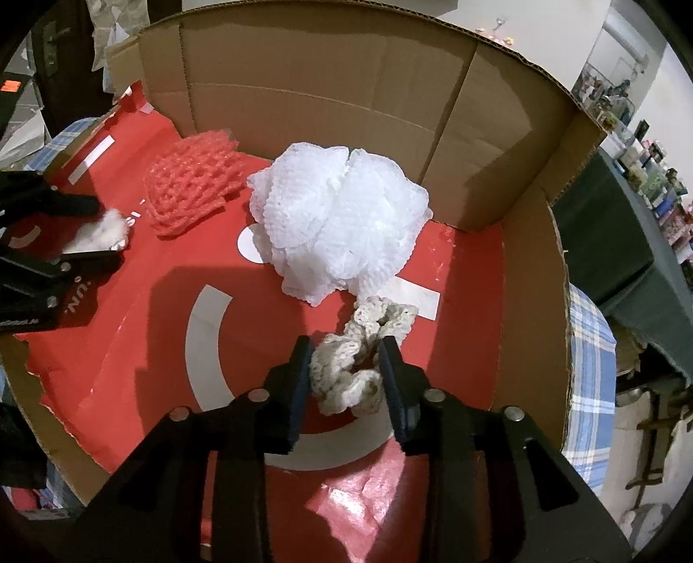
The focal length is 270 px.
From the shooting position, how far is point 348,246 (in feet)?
0.384

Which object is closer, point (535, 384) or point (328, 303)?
point (535, 384)

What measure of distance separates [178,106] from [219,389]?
0.243 meters

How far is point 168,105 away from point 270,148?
0.413ft

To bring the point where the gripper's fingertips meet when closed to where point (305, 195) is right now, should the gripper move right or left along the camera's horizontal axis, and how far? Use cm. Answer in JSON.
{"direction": "left", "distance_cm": 1.8}

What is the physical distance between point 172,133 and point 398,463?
32.5cm

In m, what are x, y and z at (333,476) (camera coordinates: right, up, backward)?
(-0.005, -0.100, -0.106)

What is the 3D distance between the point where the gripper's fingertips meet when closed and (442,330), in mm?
65

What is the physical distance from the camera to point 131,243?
152 mm

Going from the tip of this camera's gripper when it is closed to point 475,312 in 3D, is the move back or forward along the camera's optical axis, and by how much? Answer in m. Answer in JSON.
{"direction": "forward", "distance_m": 0.021}

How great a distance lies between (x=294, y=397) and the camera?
7.6 centimetres

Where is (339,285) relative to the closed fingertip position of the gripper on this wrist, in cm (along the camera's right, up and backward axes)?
(-0.3, 3.2, -0.3)

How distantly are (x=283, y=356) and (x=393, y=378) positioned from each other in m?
0.070

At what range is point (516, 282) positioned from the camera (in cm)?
12.9

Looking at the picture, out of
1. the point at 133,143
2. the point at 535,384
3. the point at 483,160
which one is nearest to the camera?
the point at 535,384

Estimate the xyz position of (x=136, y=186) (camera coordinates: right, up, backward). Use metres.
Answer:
(-0.187, 0.080, -0.177)

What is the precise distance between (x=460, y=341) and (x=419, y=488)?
88mm

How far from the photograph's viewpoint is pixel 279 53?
0.410 feet

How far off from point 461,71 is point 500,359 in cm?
15.7

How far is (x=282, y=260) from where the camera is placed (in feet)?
0.420

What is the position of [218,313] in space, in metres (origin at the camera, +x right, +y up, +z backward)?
(-0.071, -0.021, -0.139)

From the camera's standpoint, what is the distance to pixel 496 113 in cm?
11.4

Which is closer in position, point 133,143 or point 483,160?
point 483,160

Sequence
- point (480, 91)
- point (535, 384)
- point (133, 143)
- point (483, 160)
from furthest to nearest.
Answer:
1. point (133, 143)
2. point (483, 160)
3. point (480, 91)
4. point (535, 384)

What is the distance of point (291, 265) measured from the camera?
0.127 meters

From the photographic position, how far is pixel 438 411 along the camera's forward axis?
0.067 meters

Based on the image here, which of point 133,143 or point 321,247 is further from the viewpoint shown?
point 133,143
